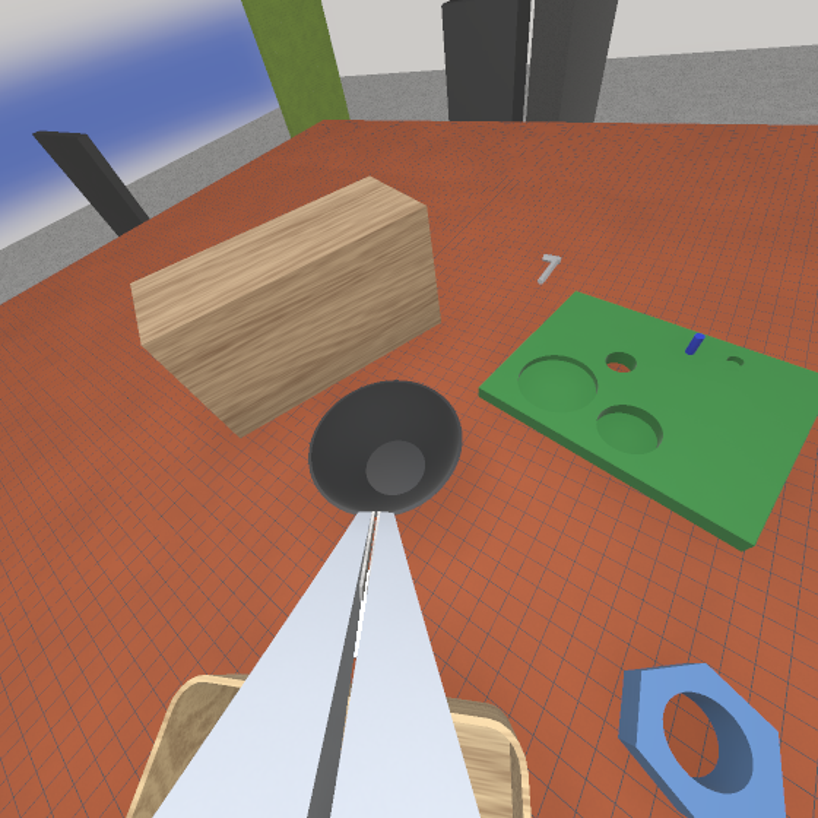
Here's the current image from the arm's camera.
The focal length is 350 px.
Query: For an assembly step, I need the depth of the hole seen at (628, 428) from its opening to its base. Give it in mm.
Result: 8 millimetres
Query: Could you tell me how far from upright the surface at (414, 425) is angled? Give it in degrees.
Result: 40 degrees
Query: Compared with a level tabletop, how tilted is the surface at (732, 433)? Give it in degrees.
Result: 0 degrees
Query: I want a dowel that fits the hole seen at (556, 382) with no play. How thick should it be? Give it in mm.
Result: 47 millimetres
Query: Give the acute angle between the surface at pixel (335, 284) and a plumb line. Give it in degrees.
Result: 0 degrees
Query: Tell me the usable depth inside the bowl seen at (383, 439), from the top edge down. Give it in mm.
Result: 31 millimetres
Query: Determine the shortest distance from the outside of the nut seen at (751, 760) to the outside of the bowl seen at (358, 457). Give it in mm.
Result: 98 millimetres
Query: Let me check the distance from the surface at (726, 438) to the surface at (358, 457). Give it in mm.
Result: 198 millimetres
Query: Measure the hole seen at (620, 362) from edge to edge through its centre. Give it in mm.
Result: 18 millimetres
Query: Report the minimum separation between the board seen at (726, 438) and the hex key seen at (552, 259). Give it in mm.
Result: 31 millimetres
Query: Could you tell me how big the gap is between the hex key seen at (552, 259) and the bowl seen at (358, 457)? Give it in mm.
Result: 160 millimetres
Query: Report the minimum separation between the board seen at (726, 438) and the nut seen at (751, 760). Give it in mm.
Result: 59 millimetres
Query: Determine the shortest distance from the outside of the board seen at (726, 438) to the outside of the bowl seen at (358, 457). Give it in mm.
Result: 38 millimetres
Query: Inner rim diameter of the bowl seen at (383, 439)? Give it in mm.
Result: 81 millimetres
